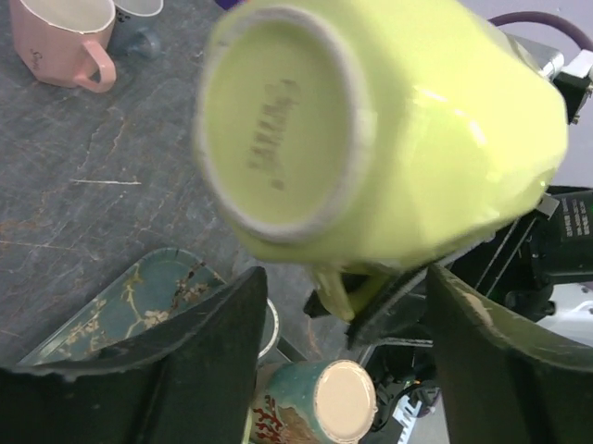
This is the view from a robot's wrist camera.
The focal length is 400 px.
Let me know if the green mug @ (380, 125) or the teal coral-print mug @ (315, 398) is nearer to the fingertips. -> Should be the green mug.
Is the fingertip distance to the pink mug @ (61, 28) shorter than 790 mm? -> yes
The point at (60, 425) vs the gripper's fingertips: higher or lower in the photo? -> In the photo, the point at (60, 425) appears lower than the gripper's fingertips.
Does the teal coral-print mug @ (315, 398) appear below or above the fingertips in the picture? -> In the picture, the teal coral-print mug @ (315, 398) is below the fingertips.
